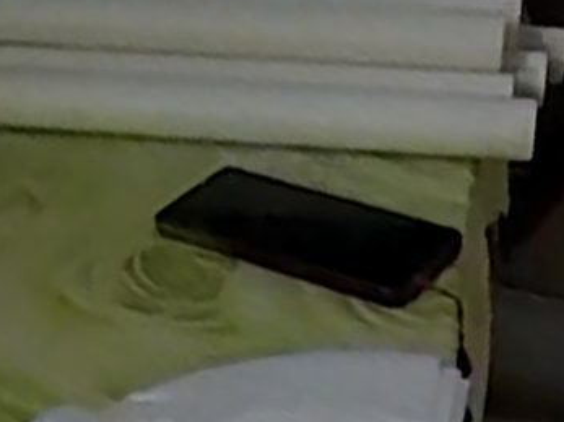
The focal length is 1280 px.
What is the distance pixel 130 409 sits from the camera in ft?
1.88

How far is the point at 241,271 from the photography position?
0.69 m

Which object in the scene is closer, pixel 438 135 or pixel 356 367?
pixel 356 367

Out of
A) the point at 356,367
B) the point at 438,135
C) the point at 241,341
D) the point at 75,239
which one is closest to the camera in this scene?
the point at 356,367

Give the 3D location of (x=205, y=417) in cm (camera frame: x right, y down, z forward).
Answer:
(-3.4, 9.2, 56.4)

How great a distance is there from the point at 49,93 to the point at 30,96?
0.01m

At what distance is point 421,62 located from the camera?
81.9cm

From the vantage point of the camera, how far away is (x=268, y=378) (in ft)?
1.90

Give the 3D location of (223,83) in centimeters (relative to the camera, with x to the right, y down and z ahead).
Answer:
(-3.7, -8.1, 81.4)

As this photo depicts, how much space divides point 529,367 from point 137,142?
0.55 m

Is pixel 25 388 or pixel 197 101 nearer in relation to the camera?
pixel 25 388

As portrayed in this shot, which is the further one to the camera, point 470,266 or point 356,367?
point 470,266

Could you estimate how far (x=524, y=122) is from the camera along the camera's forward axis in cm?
78.8

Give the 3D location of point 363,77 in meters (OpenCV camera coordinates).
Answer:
(0.052, -0.085, 0.815)

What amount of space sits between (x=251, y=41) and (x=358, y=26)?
71mm

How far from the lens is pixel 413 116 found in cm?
81.0

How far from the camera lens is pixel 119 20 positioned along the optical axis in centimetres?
85.7

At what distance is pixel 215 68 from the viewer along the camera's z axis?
816 mm

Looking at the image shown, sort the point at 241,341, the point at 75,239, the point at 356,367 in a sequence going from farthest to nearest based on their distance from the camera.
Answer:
1. the point at 75,239
2. the point at 241,341
3. the point at 356,367

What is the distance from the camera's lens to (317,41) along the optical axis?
824 millimetres

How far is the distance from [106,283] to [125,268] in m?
0.02

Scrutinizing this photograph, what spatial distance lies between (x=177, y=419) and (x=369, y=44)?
0.34m

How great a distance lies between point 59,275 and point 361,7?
28.6 cm
